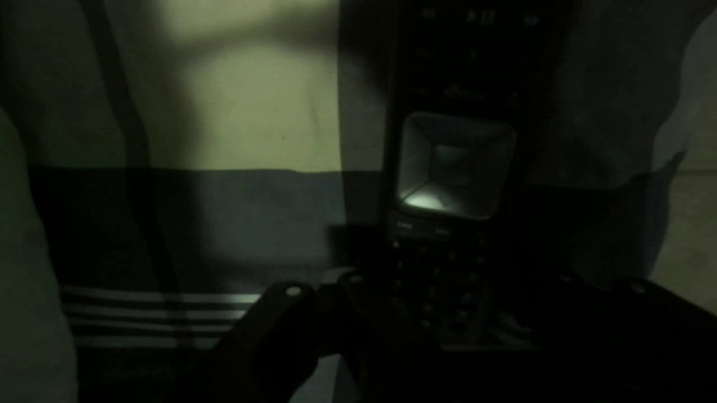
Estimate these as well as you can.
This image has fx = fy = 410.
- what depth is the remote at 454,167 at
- Depth: 12.4 centimeters.
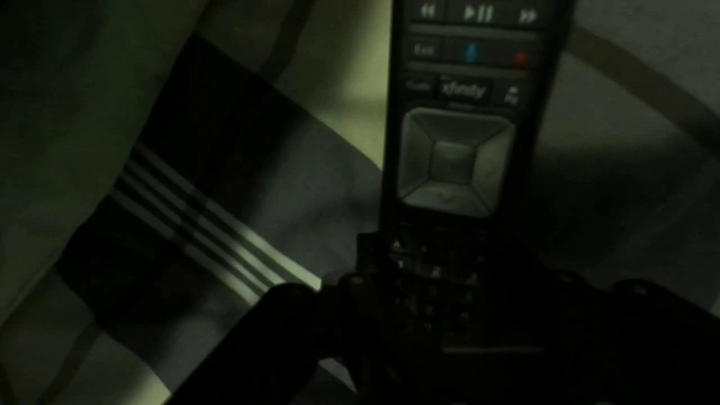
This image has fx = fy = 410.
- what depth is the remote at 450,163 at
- Depth: 12.6 centimeters.
